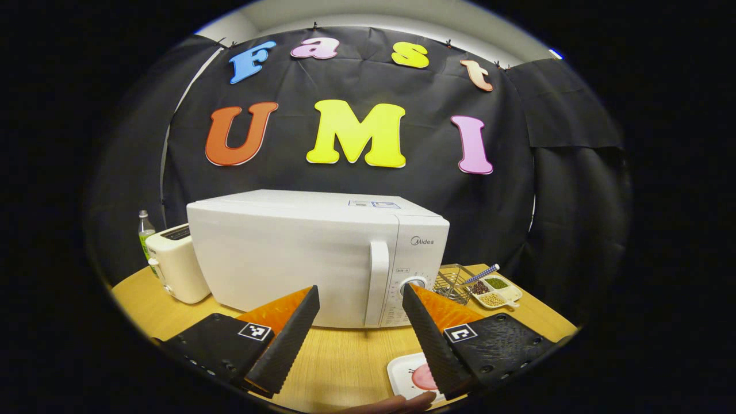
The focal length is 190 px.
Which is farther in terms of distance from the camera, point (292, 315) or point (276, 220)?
point (276, 220)

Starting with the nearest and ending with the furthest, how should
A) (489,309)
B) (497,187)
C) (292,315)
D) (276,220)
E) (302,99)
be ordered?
(292,315) < (276,220) < (489,309) < (302,99) < (497,187)

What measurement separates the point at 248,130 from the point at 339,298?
0.675 m

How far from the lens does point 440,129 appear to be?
59.0 centimetres

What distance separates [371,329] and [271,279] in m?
0.199

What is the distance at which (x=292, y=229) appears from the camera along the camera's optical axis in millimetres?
200

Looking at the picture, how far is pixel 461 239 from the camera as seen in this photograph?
2.079ft

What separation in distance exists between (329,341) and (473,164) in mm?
751

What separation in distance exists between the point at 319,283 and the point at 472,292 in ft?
1.194

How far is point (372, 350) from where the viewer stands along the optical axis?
21.2cm

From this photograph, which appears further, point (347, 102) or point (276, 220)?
point (347, 102)

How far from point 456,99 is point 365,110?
1.345 ft

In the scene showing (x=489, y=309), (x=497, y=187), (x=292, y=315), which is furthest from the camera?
(x=497, y=187)

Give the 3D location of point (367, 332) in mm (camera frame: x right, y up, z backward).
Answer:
(3, -241, -257)

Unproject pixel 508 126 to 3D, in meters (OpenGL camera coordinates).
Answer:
(0.673, 0.453, -0.581)

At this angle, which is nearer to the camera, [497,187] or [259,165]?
[259,165]

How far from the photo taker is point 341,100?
0.560 metres

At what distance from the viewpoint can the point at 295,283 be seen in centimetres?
21.8

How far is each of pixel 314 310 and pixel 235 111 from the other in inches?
31.26

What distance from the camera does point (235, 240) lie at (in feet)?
0.639

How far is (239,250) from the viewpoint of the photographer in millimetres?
199

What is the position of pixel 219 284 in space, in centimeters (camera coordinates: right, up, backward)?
(-24.4, -13.9, -21.0)

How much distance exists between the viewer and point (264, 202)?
0.806 ft
